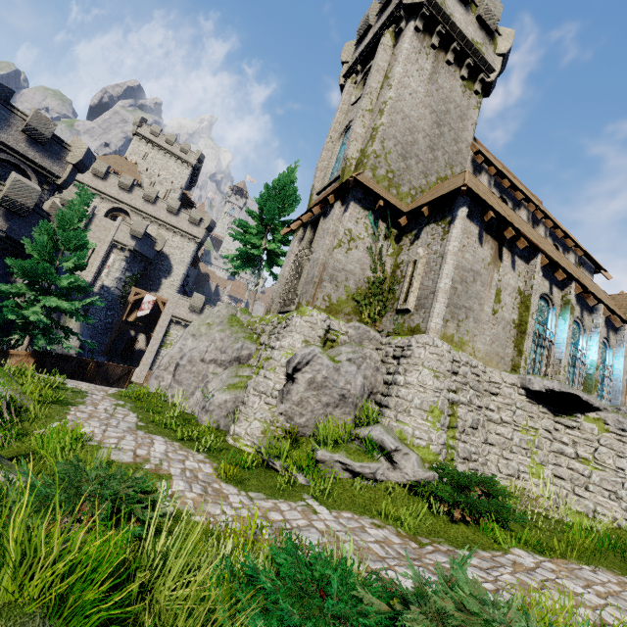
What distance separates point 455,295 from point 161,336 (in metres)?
33.5

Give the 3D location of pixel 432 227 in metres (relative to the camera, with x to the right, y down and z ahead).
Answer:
(4.85, -3.49, 12.77)

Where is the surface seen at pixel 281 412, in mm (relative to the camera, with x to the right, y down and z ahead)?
(-968, 3023, 9531)

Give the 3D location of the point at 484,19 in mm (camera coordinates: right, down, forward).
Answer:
(9364, -16125, 17172)

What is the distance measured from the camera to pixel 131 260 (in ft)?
124

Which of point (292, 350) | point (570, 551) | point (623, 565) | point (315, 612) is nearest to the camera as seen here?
point (315, 612)

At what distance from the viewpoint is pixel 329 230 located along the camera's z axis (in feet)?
44.1

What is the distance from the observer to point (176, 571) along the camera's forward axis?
306 centimetres

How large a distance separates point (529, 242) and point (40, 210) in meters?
27.9

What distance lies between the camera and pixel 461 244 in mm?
11859

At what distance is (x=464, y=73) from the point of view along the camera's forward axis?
56.2 feet

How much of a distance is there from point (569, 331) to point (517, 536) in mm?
12137

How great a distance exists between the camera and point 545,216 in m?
19.8

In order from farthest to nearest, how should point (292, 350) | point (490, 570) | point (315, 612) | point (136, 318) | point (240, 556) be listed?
point (136, 318) → point (292, 350) → point (490, 570) → point (240, 556) → point (315, 612)

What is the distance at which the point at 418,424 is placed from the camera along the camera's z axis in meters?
8.70

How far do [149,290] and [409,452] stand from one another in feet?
138

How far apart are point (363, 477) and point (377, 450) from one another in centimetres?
100

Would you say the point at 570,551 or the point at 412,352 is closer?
the point at 570,551

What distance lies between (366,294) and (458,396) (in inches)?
206

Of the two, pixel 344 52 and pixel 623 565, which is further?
pixel 344 52

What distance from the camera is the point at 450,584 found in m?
2.68

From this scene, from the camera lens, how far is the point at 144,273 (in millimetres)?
41312

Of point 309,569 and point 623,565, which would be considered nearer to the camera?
point 309,569
